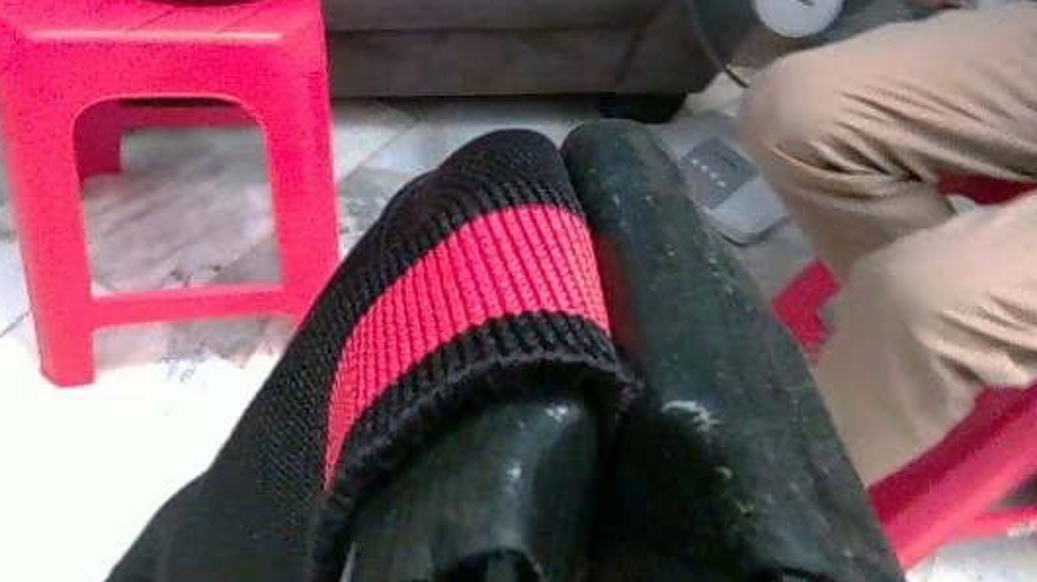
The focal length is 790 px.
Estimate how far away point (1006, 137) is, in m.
0.683
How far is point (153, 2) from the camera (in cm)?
64.4
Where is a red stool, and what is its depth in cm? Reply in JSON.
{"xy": [79, 47], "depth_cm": 60.7}
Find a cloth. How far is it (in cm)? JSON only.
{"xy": [955, 305], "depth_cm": 59.8}
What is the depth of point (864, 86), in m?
0.705
